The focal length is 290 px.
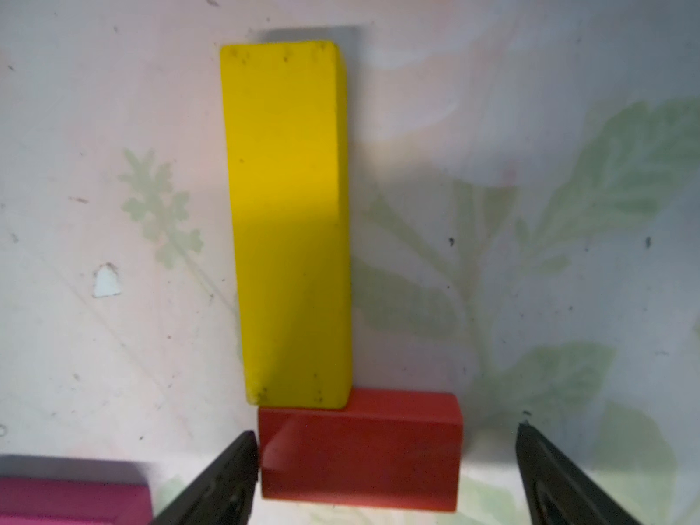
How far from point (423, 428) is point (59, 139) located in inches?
5.49

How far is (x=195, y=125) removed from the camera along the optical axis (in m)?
0.096

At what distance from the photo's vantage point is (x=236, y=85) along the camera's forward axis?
0.258ft

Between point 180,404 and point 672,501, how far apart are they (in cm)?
17.1

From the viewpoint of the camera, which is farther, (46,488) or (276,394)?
(46,488)

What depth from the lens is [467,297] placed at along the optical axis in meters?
0.089

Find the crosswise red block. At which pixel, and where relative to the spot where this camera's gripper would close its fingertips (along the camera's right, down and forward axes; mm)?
(360, 455), offset (-6, 0, -8)

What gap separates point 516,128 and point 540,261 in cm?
3.7

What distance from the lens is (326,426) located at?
0.283ft

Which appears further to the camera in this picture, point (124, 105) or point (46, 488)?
point (46, 488)

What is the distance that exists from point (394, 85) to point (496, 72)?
0.094 feet

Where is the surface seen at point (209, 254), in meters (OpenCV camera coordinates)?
(-0.045, -0.002, 0.101)

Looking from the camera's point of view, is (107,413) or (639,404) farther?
(107,413)

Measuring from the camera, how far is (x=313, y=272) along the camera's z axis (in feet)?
0.270

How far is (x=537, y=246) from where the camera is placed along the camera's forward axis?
0.276 feet

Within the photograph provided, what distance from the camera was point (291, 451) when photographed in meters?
0.089

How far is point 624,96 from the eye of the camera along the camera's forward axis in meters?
0.076

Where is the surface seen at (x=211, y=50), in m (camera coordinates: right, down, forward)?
(-0.040, -0.058, 0.092)
